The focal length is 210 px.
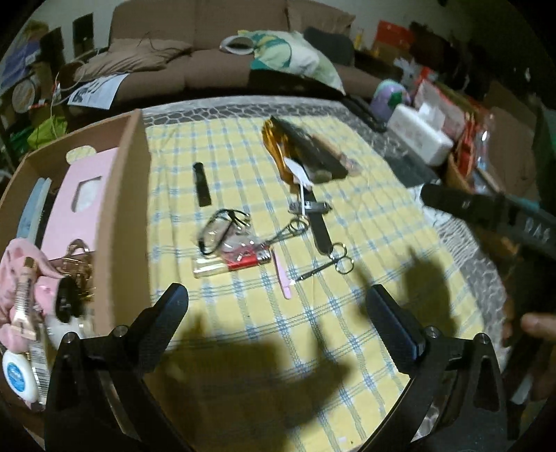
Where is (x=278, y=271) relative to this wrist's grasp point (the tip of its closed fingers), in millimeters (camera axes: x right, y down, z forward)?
(3, 12, 81)

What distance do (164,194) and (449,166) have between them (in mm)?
555

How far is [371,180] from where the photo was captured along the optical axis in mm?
333

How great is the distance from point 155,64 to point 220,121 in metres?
0.673

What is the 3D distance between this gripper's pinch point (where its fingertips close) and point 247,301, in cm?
7.6

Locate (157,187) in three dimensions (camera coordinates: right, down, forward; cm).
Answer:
(-15.5, -4.8, 24.8)

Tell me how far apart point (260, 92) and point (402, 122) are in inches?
26.55

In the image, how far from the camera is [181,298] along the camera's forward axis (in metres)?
0.094

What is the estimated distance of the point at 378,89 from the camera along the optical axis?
52.6 cm

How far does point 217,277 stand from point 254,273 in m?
0.038

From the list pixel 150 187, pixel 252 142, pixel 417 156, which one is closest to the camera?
pixel 150 187

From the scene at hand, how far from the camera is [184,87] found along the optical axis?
0.725 meters

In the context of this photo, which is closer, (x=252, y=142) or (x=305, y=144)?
(x=305, y=144)

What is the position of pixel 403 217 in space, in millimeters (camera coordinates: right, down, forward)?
(199, -10, 295)

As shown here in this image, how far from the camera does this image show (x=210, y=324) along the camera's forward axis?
170 millimetres

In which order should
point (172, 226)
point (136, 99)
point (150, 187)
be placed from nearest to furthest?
point (172, 226), point (150, 187), point (136, 99)

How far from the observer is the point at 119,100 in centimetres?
61.2

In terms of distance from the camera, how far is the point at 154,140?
12.13 inches

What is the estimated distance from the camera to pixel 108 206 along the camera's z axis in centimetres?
12.0

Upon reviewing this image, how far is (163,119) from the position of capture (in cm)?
36.4

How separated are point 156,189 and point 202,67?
0.810 metres

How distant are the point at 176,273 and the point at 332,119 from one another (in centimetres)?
46.5

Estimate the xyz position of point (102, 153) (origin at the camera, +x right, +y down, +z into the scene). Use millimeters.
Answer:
(-244, -100, 216)

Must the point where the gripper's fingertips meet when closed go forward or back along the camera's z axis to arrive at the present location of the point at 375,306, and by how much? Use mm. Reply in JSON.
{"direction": "back", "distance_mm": 40}

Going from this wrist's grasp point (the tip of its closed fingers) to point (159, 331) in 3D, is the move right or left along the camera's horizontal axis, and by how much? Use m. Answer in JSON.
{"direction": "left", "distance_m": 0.048}

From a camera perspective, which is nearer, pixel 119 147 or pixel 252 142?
pixel 119 147
